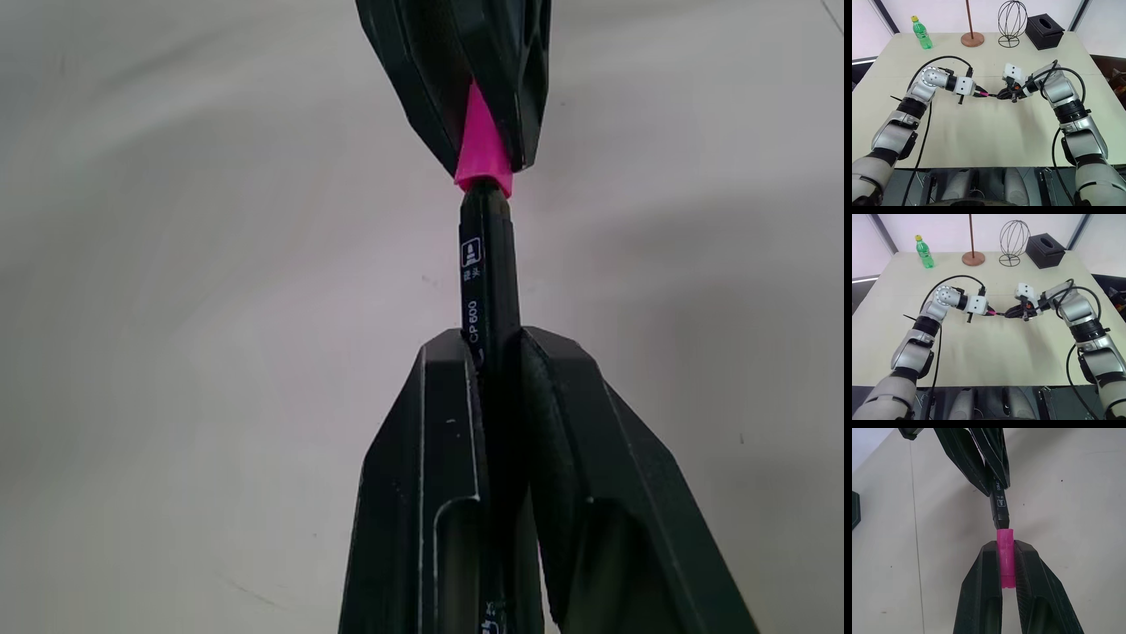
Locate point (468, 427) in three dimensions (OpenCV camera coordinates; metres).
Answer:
(0.007, 0.014, 0.066)

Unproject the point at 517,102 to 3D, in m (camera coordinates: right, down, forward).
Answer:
(0.021, -0.043, 0.104)

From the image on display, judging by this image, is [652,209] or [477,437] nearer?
[477,437]

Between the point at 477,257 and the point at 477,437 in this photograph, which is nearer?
the point at 477,437

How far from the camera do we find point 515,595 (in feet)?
0.241

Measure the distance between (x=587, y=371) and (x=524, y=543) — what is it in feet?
0.090

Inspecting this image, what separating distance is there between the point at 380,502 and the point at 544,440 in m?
0.025

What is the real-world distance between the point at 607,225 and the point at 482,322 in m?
0.113

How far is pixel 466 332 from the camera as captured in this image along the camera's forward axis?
9.6cm

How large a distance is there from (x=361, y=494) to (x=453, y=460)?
0.46 inches

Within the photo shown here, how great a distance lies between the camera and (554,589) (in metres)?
0.068

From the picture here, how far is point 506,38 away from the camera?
0.099 metres

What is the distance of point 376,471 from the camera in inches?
2.51

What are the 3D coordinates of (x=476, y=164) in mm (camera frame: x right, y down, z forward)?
(13, -31, 108)

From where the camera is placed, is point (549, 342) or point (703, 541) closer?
point (703, 541)

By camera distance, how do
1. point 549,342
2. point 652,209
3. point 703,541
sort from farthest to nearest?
point 652,209, point 549,342, point 703,541

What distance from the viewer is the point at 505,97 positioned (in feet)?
0.341

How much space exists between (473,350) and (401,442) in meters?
0.031

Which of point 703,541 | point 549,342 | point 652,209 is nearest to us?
point 703,541

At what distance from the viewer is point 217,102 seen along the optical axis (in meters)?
0.238

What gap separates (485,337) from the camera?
3.64 inches

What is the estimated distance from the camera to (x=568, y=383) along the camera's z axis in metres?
0.070

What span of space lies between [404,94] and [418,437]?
7.7 cm
